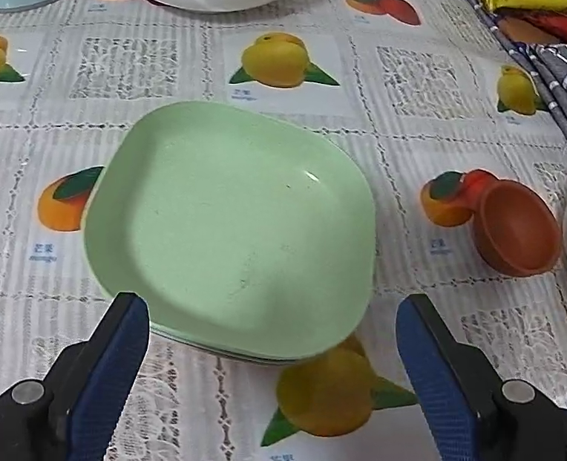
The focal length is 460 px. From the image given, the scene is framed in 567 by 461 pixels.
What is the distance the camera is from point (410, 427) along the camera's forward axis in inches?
8.88

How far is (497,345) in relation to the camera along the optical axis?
25.8cm

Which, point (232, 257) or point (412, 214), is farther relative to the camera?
point (412, 214)

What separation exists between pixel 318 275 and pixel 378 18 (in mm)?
289

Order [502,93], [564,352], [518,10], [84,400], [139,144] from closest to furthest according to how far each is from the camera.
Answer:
[84,400] < [139,144] < [564,352] < [502,93] < [518,10]

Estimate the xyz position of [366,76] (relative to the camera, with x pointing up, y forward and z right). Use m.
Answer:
(0.126, 0.357, 0.070)

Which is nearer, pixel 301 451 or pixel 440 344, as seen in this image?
pixel 440 344

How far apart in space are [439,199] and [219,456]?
0.218 m

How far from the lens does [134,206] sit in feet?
0.772

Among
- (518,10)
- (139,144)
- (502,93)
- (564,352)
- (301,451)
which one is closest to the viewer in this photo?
(301,451)

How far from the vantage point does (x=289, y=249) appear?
255 mm

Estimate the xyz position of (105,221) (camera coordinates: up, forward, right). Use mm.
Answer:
(3, 210, -86)

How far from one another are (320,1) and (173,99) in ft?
0.664

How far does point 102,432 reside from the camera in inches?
3.13

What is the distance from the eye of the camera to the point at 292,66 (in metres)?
0.339

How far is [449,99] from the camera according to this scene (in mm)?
366

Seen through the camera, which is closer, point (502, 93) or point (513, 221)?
point (513, 221)

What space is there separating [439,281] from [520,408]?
211 millimetres

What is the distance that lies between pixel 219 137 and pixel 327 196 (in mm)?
74

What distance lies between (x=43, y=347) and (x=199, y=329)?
85 mm

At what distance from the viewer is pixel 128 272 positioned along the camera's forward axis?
21.1 cm

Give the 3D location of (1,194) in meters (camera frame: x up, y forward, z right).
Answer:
(0.019, 0.243, -0.174)

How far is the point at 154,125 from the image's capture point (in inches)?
9.66
